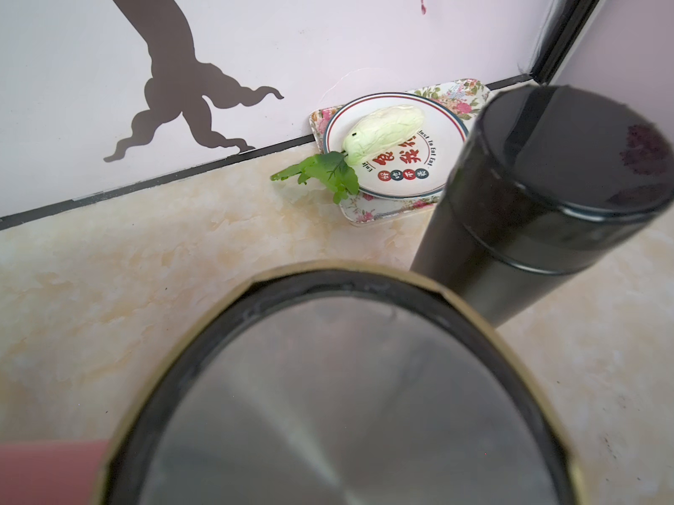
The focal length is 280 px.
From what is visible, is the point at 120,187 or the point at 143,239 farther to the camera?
the point at 120,187

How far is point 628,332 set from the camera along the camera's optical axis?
0.945 ft

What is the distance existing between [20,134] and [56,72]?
0.089 metres

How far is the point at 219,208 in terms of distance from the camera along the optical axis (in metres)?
0.358

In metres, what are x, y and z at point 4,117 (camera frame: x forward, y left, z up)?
(0.299, 0.367, 0.140)

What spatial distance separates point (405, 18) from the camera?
38.7 centimetres

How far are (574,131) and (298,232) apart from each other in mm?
278

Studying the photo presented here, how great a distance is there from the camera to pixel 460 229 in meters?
0.119

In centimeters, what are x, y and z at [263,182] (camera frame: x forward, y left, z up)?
(38.0, 10.1, 9.1)

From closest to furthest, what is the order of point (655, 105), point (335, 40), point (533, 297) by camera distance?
point (533, 297) < point (335, 40) < point (655, 105)

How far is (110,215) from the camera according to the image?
0.352 metres

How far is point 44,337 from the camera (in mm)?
282

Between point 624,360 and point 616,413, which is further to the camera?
point 624,360

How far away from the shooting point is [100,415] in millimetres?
251

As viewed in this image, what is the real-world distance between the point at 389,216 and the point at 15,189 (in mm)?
482

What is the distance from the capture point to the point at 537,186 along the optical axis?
8.6cm

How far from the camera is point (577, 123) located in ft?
0.322

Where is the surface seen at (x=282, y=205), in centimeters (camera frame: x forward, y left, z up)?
(36.1, 7.1, 5.8)

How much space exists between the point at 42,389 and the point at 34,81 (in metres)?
0.293

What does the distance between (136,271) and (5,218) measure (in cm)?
22.2

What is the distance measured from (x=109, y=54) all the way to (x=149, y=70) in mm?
37

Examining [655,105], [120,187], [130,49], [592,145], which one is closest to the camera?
[592,145]

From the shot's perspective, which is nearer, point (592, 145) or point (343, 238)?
point (592, 145)
